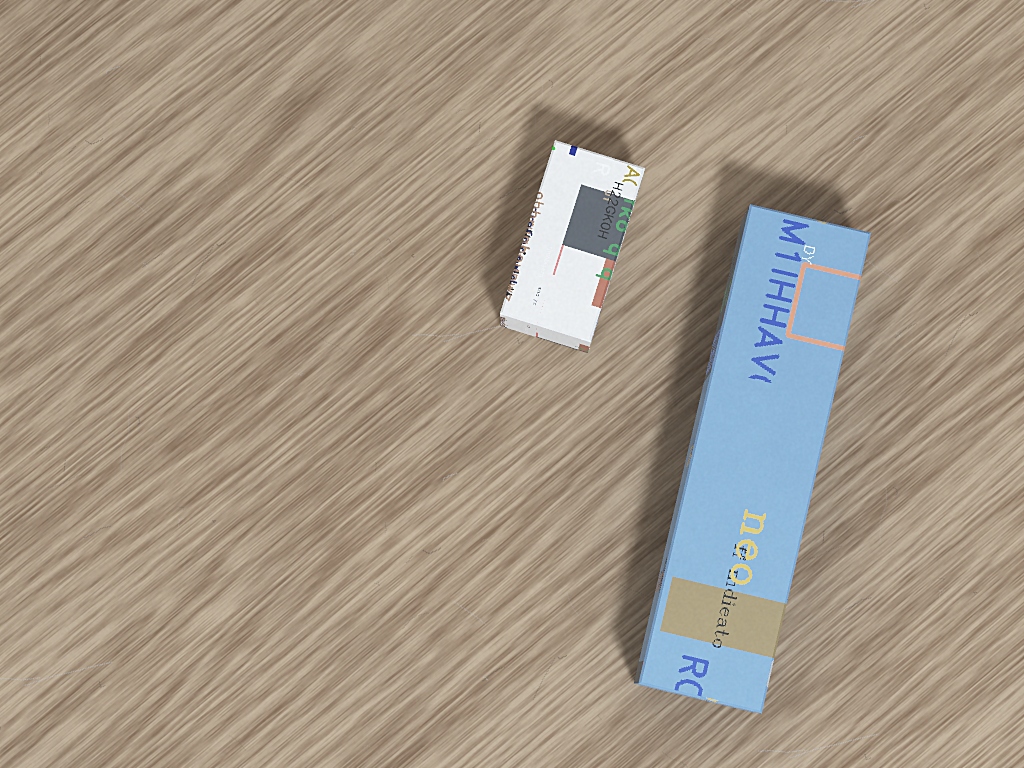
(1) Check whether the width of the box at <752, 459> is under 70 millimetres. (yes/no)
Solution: yes
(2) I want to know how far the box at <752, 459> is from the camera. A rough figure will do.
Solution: Somewhere near 954 millimetres.
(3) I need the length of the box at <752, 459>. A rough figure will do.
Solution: Looks like 174 millimetres.
